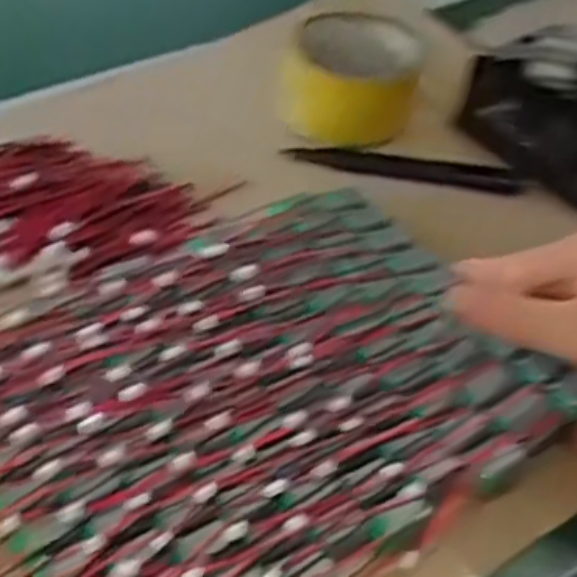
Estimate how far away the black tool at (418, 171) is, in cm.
55.4
